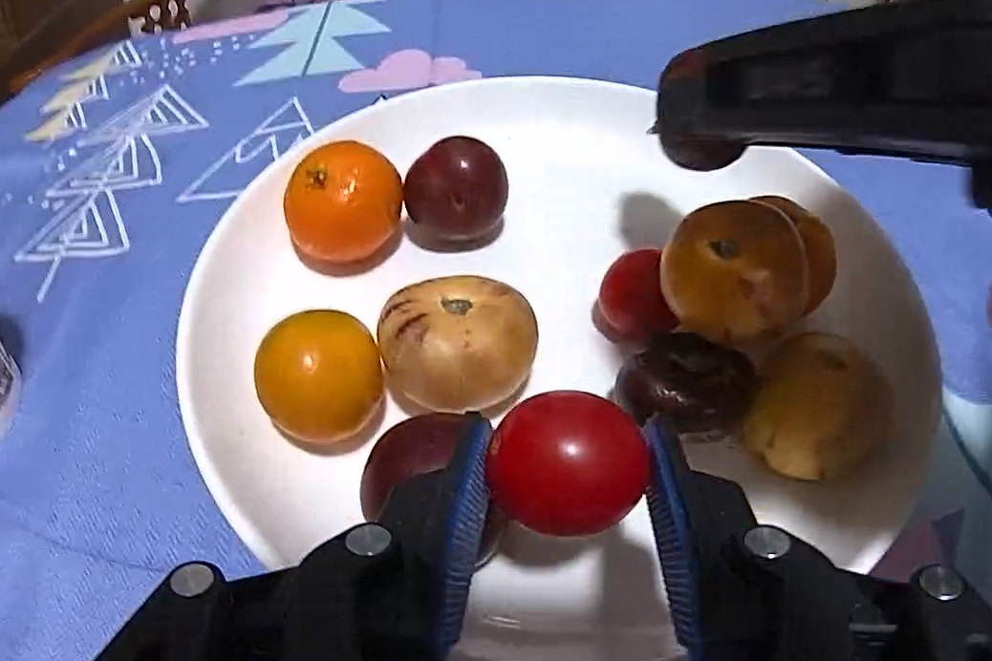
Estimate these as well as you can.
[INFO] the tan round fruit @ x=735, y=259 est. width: 4.2cm
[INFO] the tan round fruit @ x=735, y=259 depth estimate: 15.5cm
